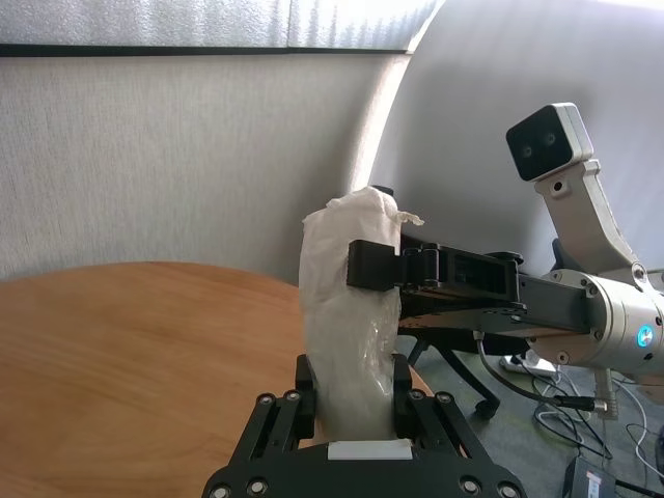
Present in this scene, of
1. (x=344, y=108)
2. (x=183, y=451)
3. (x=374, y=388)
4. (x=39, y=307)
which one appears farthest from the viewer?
(x=344, y=108)

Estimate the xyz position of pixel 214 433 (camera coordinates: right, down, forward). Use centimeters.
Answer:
(-9.5, 15.2, 34.2)

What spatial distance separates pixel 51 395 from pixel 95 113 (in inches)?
13.22

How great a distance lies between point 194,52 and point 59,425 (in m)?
0.492

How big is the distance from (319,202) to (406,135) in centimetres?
35.6

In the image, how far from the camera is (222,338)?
0.437 metres

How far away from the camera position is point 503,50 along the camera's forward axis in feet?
3.465

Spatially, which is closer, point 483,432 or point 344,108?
point 344,108

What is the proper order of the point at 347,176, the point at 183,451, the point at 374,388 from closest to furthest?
the point at 374,388, the point at 183,451, the point at 347,176

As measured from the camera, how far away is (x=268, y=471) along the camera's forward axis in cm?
10.1

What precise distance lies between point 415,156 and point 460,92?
220 millimetres

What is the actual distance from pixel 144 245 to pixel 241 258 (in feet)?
0.958

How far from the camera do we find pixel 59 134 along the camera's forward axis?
0.471 meters

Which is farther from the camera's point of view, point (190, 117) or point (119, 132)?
point (190, 117)

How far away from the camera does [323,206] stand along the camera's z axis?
1.221 meters

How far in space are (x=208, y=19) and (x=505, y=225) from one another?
96.3 centimetres

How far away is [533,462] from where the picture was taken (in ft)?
4.379

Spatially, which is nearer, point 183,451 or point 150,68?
point 183,451

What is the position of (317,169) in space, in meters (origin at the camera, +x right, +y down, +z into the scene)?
(-0.025, -0.226, 1.101)

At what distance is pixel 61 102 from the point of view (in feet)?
1.508

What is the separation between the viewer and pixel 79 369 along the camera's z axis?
1.233 feet

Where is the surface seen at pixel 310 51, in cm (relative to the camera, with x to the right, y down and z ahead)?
(-3.4, -41.5, 83.2)

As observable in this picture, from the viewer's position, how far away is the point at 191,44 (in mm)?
561
